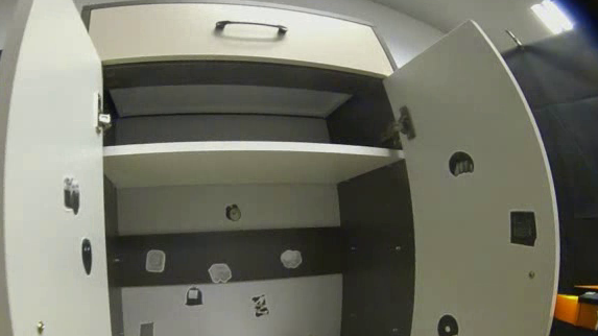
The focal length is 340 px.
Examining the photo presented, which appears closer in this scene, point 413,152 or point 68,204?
point 68,204

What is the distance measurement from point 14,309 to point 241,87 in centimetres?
56.1

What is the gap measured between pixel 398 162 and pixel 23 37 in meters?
0.55

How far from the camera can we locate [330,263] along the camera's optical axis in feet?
2.44

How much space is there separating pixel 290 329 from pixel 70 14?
2.453ft

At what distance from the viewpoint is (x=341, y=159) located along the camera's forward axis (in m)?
0.57

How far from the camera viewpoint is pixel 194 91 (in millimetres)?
591

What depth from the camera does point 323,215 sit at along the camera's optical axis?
769 mm

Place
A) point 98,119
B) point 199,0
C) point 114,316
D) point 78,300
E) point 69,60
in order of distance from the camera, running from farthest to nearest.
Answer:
1. point 199,0
2. point 114,316
3. point 98,119
4. point 69,60
5. point 78,300

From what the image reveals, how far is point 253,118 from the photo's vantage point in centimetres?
76.5

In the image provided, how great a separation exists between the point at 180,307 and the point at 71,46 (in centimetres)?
57.4

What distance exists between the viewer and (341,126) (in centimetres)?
75.1

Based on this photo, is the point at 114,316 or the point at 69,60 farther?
the point at 114,316

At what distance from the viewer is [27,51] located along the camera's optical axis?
0.16m

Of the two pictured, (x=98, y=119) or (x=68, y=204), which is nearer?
(x=68, y=204)

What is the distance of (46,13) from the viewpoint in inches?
7.51

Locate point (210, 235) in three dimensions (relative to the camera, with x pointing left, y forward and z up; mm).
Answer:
(181, 652, -157)

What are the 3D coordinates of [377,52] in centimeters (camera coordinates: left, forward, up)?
(-17.5, 61.3, 25.6)

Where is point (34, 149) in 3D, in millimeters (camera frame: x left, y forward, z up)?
(162, 165, 23)

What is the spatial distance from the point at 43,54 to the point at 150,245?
51.5cm

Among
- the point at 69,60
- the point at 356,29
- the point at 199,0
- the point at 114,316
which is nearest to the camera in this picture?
the point at 69,60

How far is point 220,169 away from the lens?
0.56m

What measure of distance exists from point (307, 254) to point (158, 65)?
52.5cm
